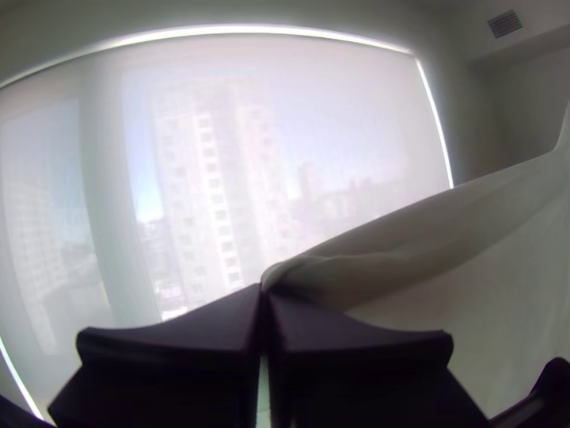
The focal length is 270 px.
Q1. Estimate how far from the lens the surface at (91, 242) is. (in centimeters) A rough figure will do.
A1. about 60 centimeters

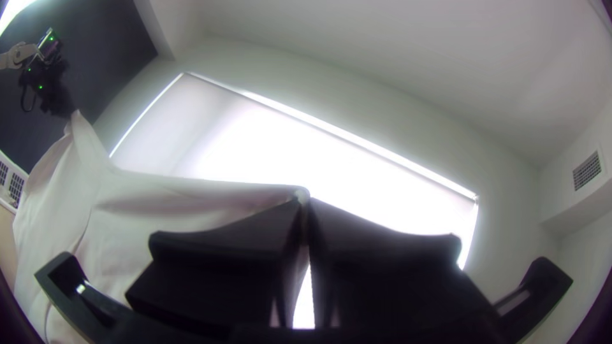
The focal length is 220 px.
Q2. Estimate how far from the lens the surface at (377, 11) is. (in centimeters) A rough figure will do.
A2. about 81 centimeters

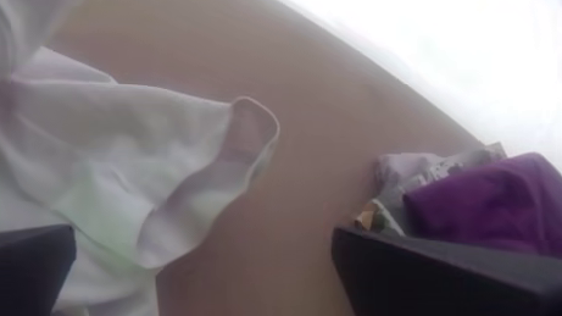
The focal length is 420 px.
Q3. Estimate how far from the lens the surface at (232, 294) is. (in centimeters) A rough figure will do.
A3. about 32 centimeters

